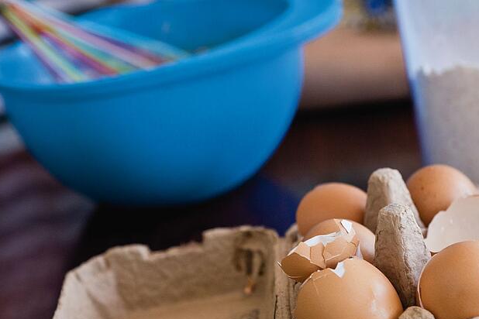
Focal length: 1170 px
| the brown egg at pixel [348, 304] depth from viewpoint | 49.1 centimetres |
| the empty eggshell half at pixel [469, 221] z-depth | 55.2 centimetres |
| the spot at pixel [59, 241] depth value | 73.6 centimetres |
| depth reading for the spot at pixel [171, 78] | 66.5 centimetres |
| distance camera to the spot at pixel [90, 231] | 74.3 centimetres |
| depth of the spot at pixel [277, 2] | 77.8 centimetres |
| estimated 3D distance, the brown egg at pixel [348, 304] to the empty eggshell half at pixel [469, 221] | 9.4 centimetres |
